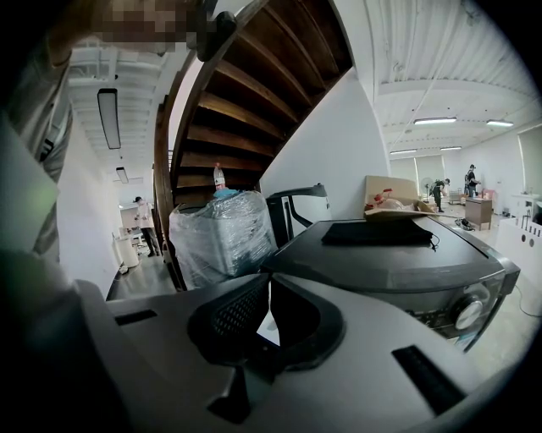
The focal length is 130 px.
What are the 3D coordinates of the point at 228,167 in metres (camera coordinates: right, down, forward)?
(-0.504, -0.530, 1.412)

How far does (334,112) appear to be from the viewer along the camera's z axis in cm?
119.9

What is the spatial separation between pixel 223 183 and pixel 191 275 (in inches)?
23.74

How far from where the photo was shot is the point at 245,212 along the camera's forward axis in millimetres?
660

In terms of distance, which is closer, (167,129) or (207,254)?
(207,254)

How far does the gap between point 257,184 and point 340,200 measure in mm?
1283

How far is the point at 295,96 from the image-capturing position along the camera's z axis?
108.2 cm

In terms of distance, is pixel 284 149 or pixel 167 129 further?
pixel 284 149

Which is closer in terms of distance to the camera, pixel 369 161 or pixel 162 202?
pixel 162 202

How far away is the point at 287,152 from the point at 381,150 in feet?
3.797

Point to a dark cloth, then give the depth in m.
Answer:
(382,233), 0.351 m

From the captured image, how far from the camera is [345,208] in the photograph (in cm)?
141.9

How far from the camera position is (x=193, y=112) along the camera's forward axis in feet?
2.222

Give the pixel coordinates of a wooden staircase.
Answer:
(246, 92)

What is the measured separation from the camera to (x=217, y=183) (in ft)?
2.502

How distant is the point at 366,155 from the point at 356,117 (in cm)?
46.4

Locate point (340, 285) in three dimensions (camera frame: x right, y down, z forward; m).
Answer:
(0.127, 0.134, 0.202)

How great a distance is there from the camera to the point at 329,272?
247 millimetres

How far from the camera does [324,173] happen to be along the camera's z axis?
57.89 inches
